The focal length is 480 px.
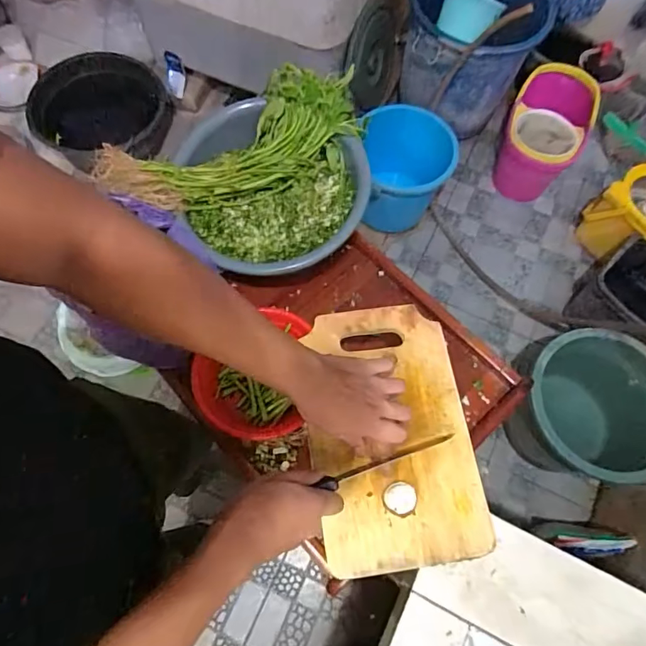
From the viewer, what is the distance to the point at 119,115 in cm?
156.2

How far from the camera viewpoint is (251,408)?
743 millimetres

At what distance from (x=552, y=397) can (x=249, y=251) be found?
1.013 metres

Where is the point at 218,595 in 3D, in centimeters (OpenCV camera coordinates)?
(-7.9, 20.5, 36.0)

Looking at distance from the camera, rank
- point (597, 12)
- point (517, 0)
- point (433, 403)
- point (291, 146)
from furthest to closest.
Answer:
1. point (597, 12)
2. point (517, 0)
3. point (291, 146)
4. point (433, 403)

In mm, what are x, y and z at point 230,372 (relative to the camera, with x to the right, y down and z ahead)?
(-145, 78, 752)

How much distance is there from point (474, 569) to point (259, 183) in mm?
635

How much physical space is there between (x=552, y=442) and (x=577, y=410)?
25.5cm

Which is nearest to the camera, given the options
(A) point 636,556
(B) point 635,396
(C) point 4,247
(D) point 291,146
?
(C) point 4,247

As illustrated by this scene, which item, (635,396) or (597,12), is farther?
(597,12)

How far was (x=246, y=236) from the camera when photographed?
769 mm

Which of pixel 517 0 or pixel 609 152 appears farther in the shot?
pixel 609 152

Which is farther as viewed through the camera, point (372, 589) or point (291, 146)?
point (372, 589)

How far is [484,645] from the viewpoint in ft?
1.910

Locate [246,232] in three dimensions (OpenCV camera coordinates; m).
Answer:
(-0.124, -0.146, 0.773)

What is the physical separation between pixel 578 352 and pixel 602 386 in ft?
0.370

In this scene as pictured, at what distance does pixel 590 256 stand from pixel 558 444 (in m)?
0.723

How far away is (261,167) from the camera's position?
0.754 m

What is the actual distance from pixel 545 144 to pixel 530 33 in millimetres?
305

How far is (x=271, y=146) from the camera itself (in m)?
0.772

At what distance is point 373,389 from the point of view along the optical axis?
500 millimetres

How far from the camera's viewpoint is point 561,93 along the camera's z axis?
154.1 centimetres

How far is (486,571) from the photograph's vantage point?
60.6cm
